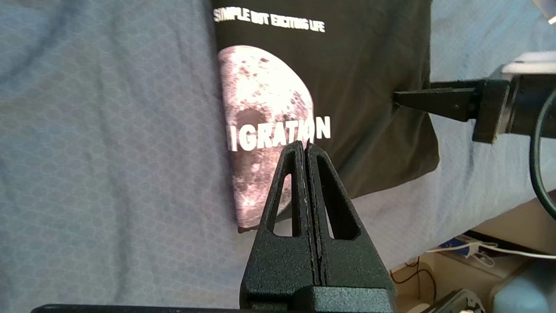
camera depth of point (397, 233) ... 14 inches
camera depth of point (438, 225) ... 15 inches
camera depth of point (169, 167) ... 8 inches
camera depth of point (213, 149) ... 8 inches
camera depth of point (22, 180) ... 6 inches
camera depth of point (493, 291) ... 41 inches
